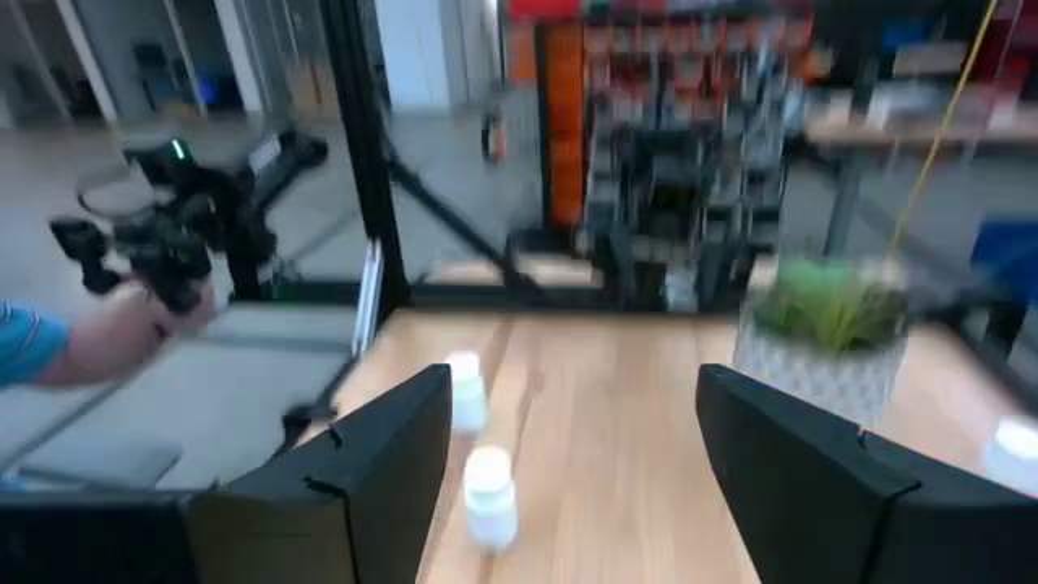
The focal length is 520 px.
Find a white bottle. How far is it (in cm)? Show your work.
Location: (488, 485)
Opposite edges: (485, 446), (493, 550)
Apparent span = sqrt((493 - 485)**2 + (550 - 446)**2) = 104 px
True span ~ 8.3 cm
Depth = focal length * true span / apparent span = 520 * 8.3 / 104 = 41.5 cm
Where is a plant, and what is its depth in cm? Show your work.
Location: (823, 309)
Opposite edges: (818, 347), (845, 265)
Apparent span = sqrt((845 - 818)**2 + (347 - 265)**2) = 86 px
True span ~ 7.0 cm
Depth = focal length * true span / apparent span = 520 * 7.0 / 86 = 42.3 cm
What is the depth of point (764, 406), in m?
0.082
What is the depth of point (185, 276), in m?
0.628
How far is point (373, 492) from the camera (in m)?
0.065
